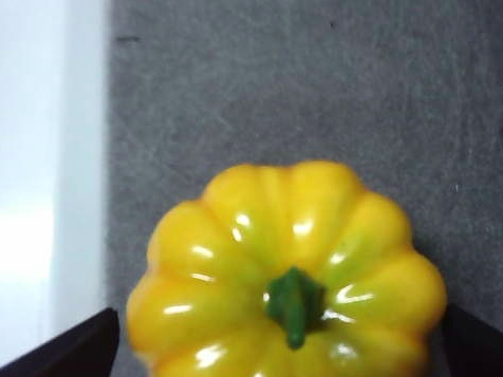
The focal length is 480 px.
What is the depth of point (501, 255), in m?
0.16
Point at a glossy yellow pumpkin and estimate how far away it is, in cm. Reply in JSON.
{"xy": [282, 310], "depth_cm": 10.2}
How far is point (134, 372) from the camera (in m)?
0.16
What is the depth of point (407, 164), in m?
0.17
